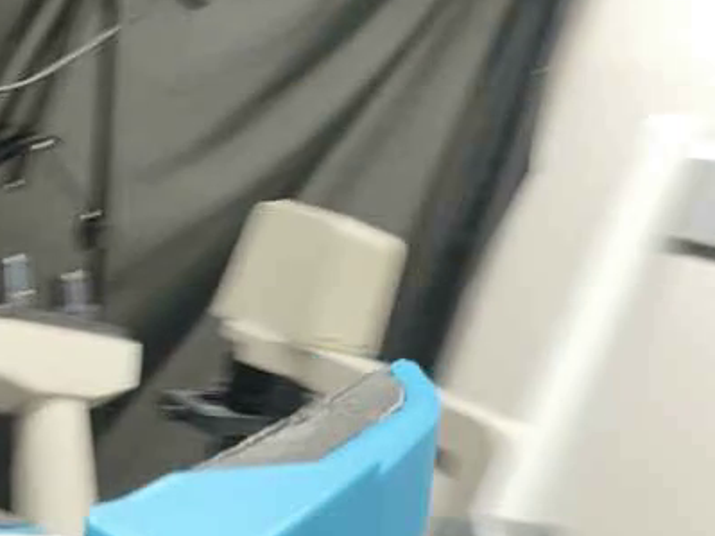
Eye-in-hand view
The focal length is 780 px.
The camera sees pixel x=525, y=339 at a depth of 1154 millimetres.
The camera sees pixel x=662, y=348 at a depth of 1047 millimetres.
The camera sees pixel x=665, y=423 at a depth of 1022 millimetres.
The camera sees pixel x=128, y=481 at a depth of 1066 millimetres.
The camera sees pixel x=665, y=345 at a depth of 1045 millimetres.
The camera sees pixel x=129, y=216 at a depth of 964 millimetres.
